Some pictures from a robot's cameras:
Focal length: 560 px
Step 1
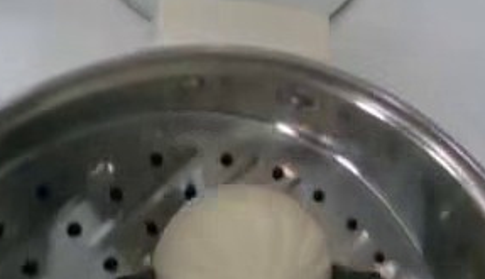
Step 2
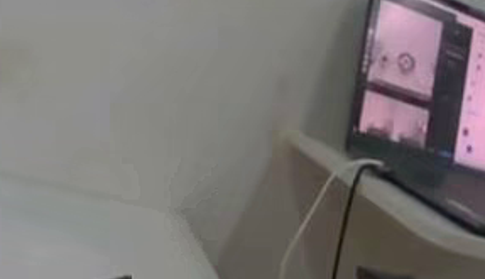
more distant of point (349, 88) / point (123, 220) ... point (349, 88)
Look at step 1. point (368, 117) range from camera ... 9.1 inches
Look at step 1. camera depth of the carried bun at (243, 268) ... 9.0 inches
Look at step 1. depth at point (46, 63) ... 16.1 inches
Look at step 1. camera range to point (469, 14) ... 20.5 inches
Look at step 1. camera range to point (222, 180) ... 10.8 inches
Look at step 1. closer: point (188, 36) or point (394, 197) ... point (188, 36)
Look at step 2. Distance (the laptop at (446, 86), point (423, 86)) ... 1.6 inches
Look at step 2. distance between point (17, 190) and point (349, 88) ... 19.1 inches
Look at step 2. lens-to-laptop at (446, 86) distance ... 31.6 inches
